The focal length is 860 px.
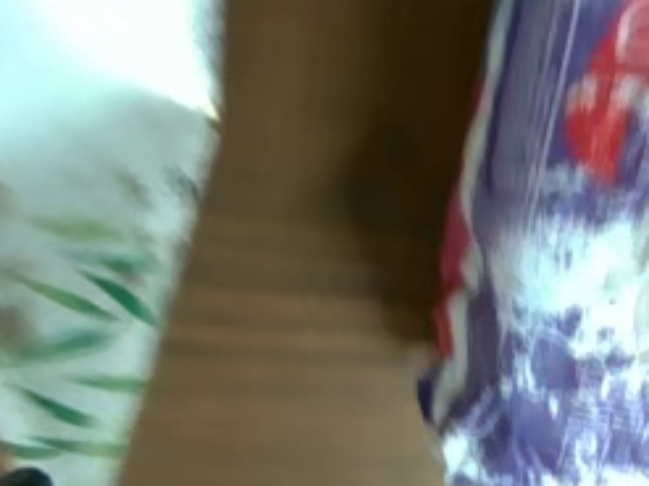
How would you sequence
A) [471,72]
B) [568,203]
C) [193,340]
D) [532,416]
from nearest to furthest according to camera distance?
[568,203] → [532,416] → [471,72] → [193,340]

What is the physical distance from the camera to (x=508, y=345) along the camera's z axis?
0.163 m

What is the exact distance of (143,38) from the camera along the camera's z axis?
0.528 feet

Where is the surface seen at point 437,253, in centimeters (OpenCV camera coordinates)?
(2.9, 0.3, 21.3)

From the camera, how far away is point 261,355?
0.725ft

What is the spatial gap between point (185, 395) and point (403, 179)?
0.078 m

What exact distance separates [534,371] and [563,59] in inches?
2.44

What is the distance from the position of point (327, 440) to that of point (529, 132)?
117 millimetres

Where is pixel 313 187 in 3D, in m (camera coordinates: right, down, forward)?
(-0.002, -0.013, 0.206)

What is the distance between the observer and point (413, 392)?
22.6cm

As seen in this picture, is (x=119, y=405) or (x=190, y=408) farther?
(x=190, y=408)

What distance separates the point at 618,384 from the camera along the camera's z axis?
6.46 inches

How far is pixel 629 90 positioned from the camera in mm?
138

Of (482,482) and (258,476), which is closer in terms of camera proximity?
(482,482)

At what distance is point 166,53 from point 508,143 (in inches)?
2.62

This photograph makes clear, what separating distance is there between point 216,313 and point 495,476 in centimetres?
8.0

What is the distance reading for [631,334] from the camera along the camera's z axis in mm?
159

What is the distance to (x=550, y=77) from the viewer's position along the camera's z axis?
0.139 metres

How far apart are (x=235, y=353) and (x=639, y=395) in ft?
0.333

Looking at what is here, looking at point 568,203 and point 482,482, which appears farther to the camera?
point 482,482

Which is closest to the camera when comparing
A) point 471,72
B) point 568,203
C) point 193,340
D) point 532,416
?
point 568,203

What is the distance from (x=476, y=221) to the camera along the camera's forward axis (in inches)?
6.30

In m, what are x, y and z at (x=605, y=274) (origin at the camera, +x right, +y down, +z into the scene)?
(0.052, 0.006, 0.153)
